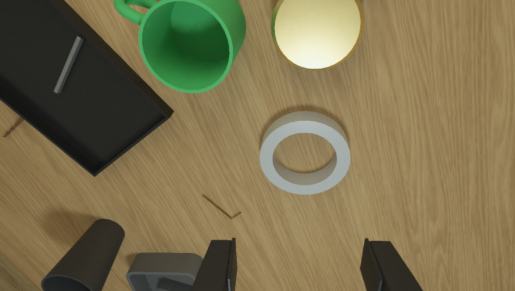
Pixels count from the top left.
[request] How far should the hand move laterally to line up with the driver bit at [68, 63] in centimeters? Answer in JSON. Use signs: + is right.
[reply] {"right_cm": -23.6}
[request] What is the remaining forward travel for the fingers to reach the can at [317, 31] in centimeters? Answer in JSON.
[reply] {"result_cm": 24.1}
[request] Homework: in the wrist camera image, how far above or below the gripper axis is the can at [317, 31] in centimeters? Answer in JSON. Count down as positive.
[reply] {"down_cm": -3.4}
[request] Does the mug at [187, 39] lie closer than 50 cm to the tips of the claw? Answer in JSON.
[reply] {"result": true}
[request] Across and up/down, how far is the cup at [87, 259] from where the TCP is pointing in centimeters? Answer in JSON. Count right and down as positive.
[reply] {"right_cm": -25.2, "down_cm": 26.5}
